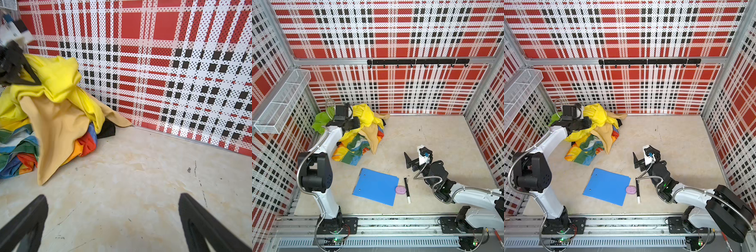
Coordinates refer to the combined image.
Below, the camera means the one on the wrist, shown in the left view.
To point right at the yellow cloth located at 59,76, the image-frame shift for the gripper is up.
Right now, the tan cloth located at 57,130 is 32.4 cm from the gripper tips.
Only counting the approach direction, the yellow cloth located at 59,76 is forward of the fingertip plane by 30.8 cm.
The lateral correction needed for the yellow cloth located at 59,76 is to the left.
